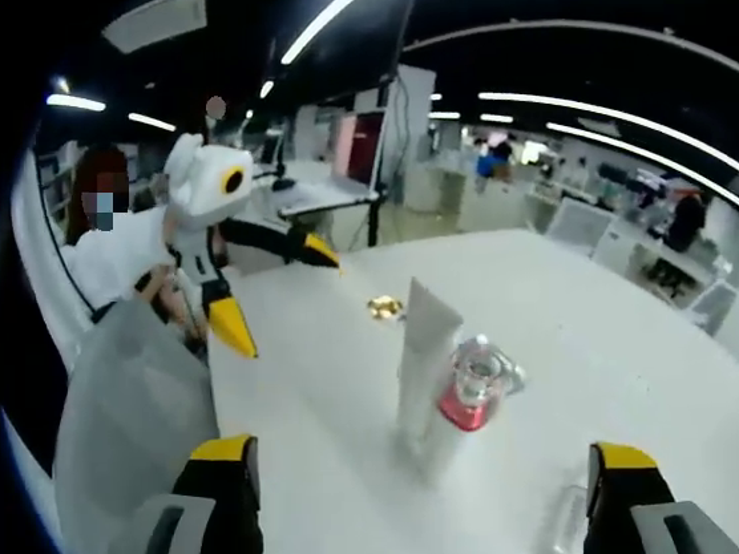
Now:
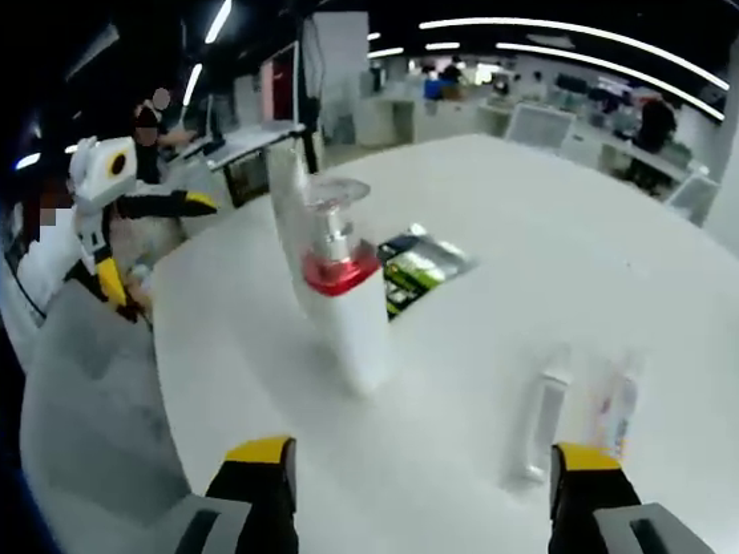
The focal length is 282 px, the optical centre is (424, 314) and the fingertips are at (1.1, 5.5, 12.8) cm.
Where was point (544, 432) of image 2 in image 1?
[572, 529]
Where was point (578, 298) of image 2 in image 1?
[604, 420]
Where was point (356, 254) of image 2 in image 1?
[486, 403]
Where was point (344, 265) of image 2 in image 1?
[477, 410]
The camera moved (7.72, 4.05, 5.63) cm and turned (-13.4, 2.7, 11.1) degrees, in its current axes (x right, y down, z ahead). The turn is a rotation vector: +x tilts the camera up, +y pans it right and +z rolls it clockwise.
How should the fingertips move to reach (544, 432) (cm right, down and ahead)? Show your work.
In image 1: (572, 529)
Lens distortion: too large to triangulate
Depth ≈ 20.1 cm
Right of the camera ≈ 9.8 cm
Down from the camera ≈ 9.7 cm
Offset = (right, down, depth) - fingertips = (9.8, 9.7, 20.1) - (1.1, 5.5, 12.8) = (8.7, 4.2, 7.3) cm
Between the fingers? no
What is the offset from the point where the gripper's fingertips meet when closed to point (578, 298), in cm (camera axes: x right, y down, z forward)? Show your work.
In image 1: (604, 420)
Lens distortion: too large to triangulate
Depth ≈ 31.1 cm
Right of the camera ≈ 19.0 cm
Down from the camera ≈ -2.0 cm
Offset = (right, down, depth) - fingertips = (19.0, -2.0, 31.1) - (1.1, 5.5, 12.8) = (17.9, -7.5, 18.3) cm
Between the fingers? no
